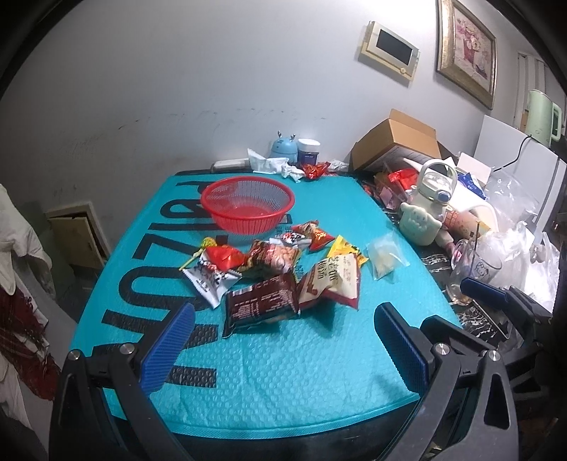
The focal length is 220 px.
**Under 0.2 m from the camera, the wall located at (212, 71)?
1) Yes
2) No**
2

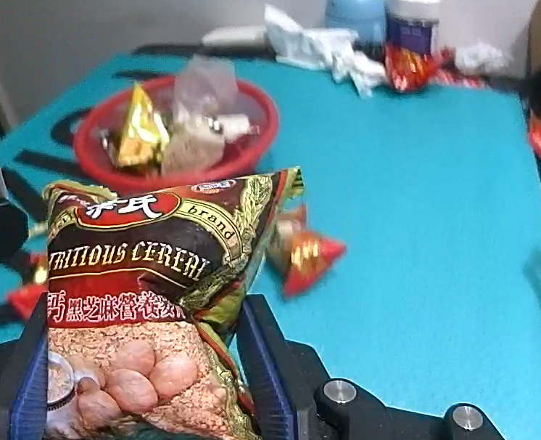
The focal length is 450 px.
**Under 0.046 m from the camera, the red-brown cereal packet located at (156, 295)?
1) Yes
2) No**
2

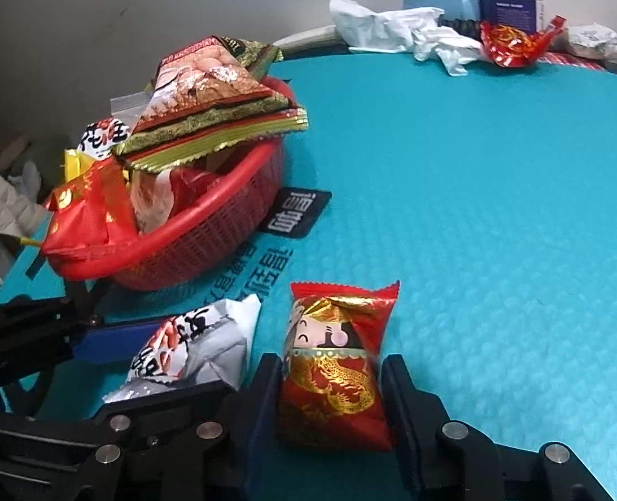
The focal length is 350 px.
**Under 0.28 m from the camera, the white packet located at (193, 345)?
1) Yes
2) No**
1

